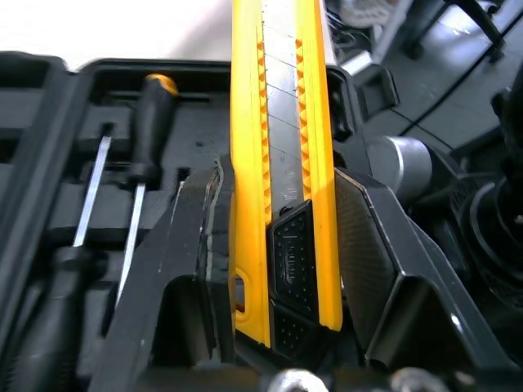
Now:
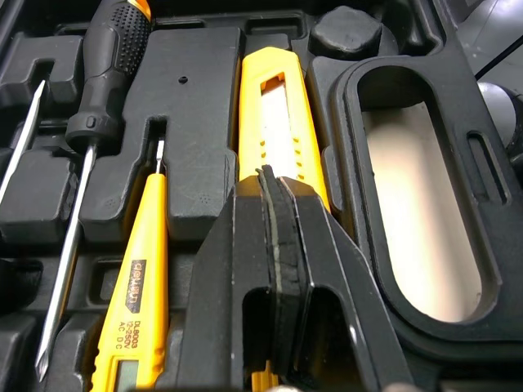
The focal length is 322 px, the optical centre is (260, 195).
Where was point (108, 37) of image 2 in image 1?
[151, 112]
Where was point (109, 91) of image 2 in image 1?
[152, 148]
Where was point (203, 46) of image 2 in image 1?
[212, 122]
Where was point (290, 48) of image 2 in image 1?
hidden
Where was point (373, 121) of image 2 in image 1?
hidden
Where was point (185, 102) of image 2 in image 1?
[200, 159]
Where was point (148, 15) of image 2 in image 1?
[174, 94]
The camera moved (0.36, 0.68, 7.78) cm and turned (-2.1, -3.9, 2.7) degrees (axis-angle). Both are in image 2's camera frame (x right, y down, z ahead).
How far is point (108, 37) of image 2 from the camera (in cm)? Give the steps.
Match in image 1: (151, 112)
Lens distortion: small
With the camera's turn undone = (151, 112) rotated by (2.1, 3.9, -2.7) degrees = (170, 106)
Disparity in y = 106 − 37 = 69 px
Pixels from centre = 106 − 195 = -89 px
Depth = (focal length × move down − pixels from centre × move ahead) / disparity = (322 × 0.68 − (-89) × 7.78) / 69 = (218.96 − (-692.42)) / 69 = 911.38 / 69 = 13.2 cm
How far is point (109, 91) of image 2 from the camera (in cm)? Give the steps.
Match in image 1: (152, 148)
Lens distortion: small
With the camera's turn undone = (152, 148) rotated by (2.1, 3.9, -2.7) degrees = (173, 142)
Disparity in x = 173 − 109 = 64 px
Pixels from centre = 173 − 260 = -87 px
Depth = (focal length × move right − pixels from centre × move ahead) / disparity = (322 × 0.36 − (-87) × 7.78) / 64 = (115.92 − (-676.86)) / 64 = 792.78 / 64 = 12.4 cm
